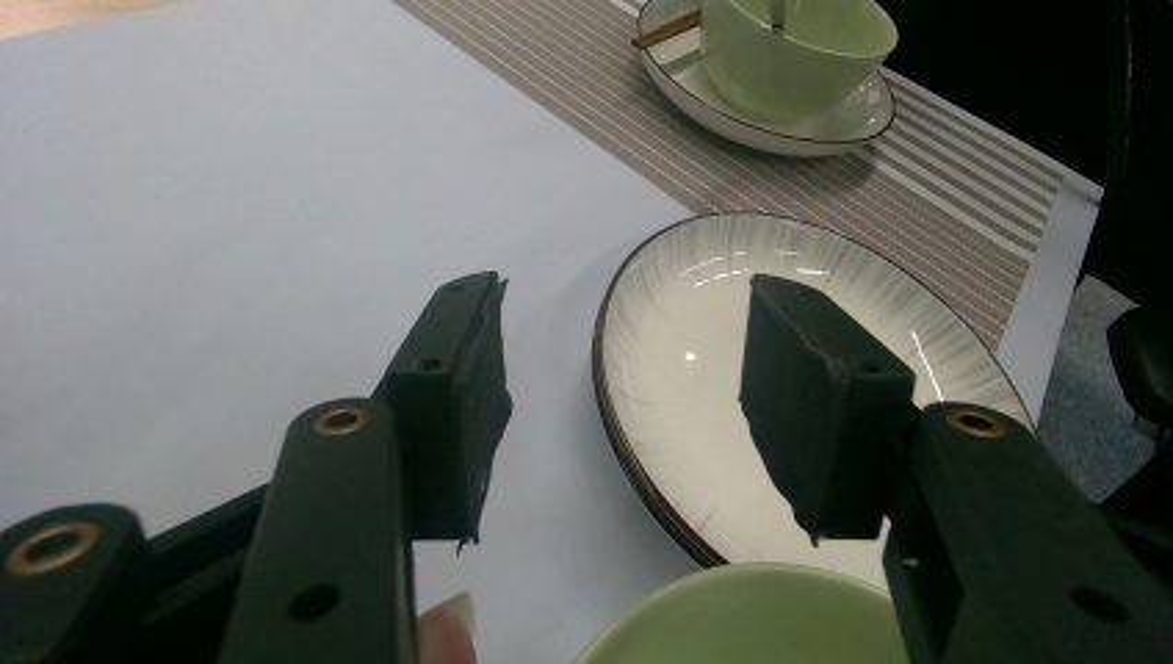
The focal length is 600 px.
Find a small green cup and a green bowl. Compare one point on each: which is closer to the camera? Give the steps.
Small green cup: at (784, 73), depth ≈ 34.3 cm
Green bowl: at (748, 612), depth ≈ 13.5 cm
Comparison: 13.5 < 34.3
Closer: green bowl
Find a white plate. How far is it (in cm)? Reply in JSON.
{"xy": [834, 131], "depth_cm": 38.5}
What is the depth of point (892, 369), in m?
0.077
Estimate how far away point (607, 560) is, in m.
0.209
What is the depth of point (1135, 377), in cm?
34.0
